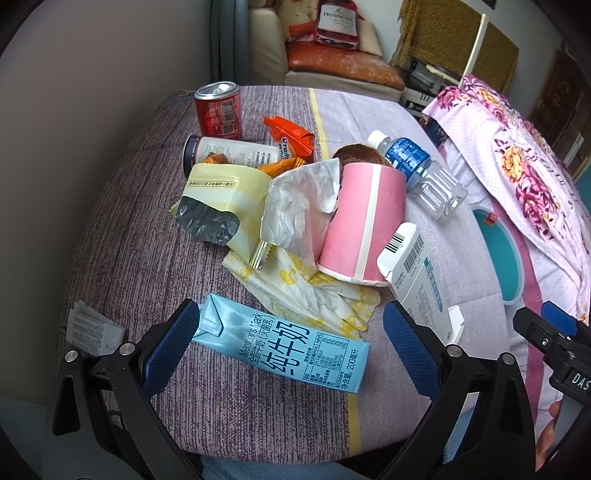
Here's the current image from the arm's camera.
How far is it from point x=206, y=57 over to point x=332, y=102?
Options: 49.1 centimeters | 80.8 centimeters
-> 80.8 centimeters
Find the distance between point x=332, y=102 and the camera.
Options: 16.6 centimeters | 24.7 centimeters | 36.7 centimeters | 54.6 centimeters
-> 36.7 centimeters
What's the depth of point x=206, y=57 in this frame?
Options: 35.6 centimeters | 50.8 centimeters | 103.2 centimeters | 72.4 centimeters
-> 72.4 centimeters
